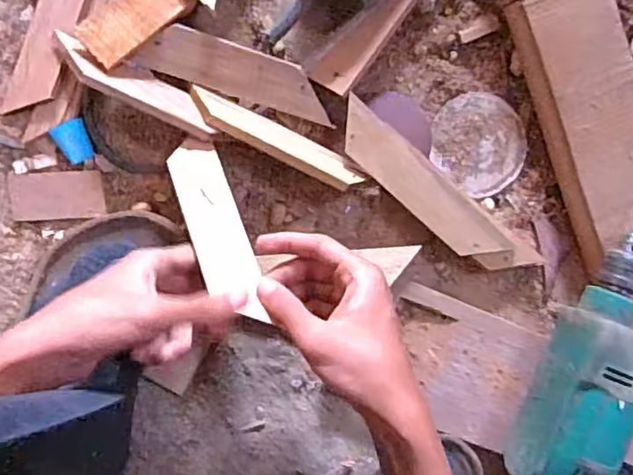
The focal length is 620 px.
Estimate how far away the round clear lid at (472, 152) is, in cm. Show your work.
Edge pixels: (478, 91), (478, 199)
Real size ≈ 8.8 cm
Size in pixels = 199 - 91 = 108 px
Depth = focal length * real size / size in pixels = 620 * 8.8 / 108 = 50.5 cm
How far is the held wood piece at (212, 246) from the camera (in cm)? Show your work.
Edge pixels: (189, 148), (246, 315)
Real size ≈ 11.8 cm
Size in pixels = sqrt((246 - 189)^2 + (315 - 148)^2) = 176 px
Depth = focal length * real size / size in pixels = 620 * 11.8 / 176 = 41.6 cm
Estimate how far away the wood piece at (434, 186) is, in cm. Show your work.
Edge pixels: (348, 97), (541, 265)
Real size ≈ 19.9 cm
Size in pixels = sqrt((541 - 348)^2 + (265 - 97)^2) = 256 px
Depth = focal length * real size / size in pixels = 620 * 19.9 / 256 = 48.2 cm
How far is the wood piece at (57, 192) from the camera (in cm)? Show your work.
Edge pixels: (9, 198), (104, 194)
Real size ≈ 7.2 cm
Size in pixels = sqrt((104 - 9)^2 + (198 - 194)^2) = 95 px
Depth = focal length * real size / size in pixels = 620 * 7.2 / 95 = 47.0 cm
